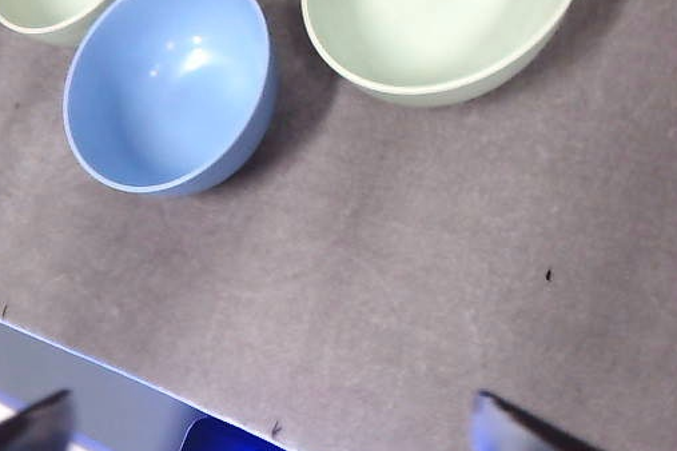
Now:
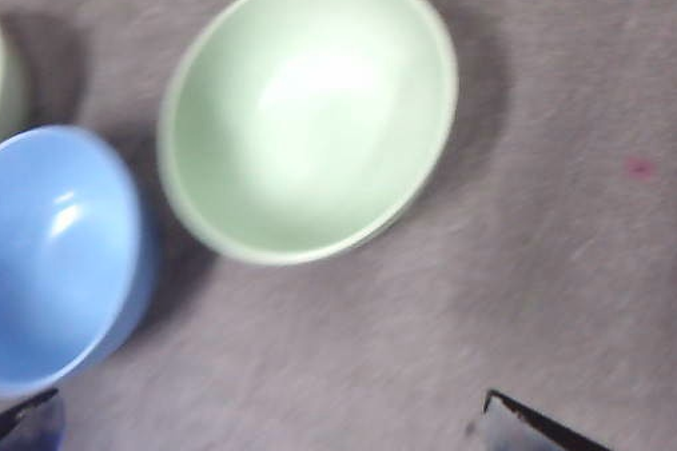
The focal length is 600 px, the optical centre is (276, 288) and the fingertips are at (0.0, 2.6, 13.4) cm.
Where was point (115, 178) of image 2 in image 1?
[250, 17]
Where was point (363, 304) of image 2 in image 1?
[462, 163]
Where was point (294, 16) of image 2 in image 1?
out of view
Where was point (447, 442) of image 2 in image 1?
[526, 284]
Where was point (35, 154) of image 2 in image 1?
out of view
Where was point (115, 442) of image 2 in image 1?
[210, 265]
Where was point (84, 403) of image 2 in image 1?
[182, 232]
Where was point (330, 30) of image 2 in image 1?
out of view
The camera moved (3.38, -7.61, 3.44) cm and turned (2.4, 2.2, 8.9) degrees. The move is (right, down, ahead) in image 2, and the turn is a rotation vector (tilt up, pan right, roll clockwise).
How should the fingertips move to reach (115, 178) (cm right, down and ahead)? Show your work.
Match in image 1: (250, 17)
Lens distortion: small
With the camera's turn undone = (250, 17) rotated by (-2.4, -2.2, -8.9) degrees = (188, 55)
Disparity in y = 55 - 178 = -123 px
Pixels from centre = 55 - 288 = -233 px
Depth = (focal length · move down - pixels from centre · move ahead) / disparity = (600 · (-7.61) - (-233) · 3.44) / (-123) = (-4566 - (-801.52)) / (-123) = -3764.48 / (-123) = 30.6 cm
Right of the camera = (x - centre x) · depth / focal length = (115 - 276) · 30.6 / 600 = -8.2 cm
Down from the camera = (y - centre y) · depth / focal length = (178 - 288) · 30.6 / 600 = -5.6 cm
Offset = (right, down, depth) - fingertips = (-8.2, -5.6, 30.6) - (0.0, 2.6, 13.4) = (-8.2, -8.2, 17.2) cm
Is that point where the fingertips would close? no
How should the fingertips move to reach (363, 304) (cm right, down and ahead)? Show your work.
Match in image 1: (462, 163)
Lens distortion: small
With the camera's turn undone = (462, 163) rotated by (-2.4, -2.2, -8.9) degrees = (416, 165)
Disparity in y = 165 - 304 = -139 px
Pixels from centre = 165 - 288 = -123 px
Depth = (focal length · move down - pixels from centre · move ahead) / disparity = (600 · (-7.61) - (-123) · 3.44) / (-139) = (-4566 - (-423.12)) / (-139) = -4142.88 / (-139) = 29.8 cm
Right of the camera = (x - centre x) · depth / focal length = (363 - 276) · 29.8 / 600 = 4.3 cm
Down from the camera = (y - centre y) · depth / focal length = (304 - 288) · 29.8 / 600 = 0.8 cm
Offset = (right, down, depth) - fingertips = (4.3, 0.8, 29.8) - (0.0, 2.6, 13.4) = (4.3, -1.8, 16.4) cm
Is that point where the fingertips would close? no
